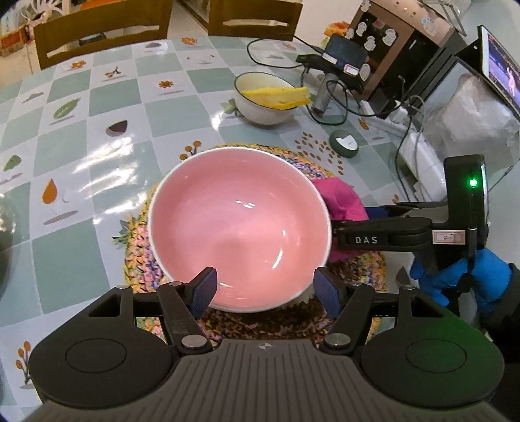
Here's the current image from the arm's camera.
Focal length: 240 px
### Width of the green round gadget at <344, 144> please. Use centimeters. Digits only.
6

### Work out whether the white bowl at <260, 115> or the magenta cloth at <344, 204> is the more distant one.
white bowl

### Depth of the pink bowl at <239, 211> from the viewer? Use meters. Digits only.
0.26

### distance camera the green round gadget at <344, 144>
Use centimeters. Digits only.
42

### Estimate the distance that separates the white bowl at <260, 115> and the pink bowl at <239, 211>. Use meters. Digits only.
0.18

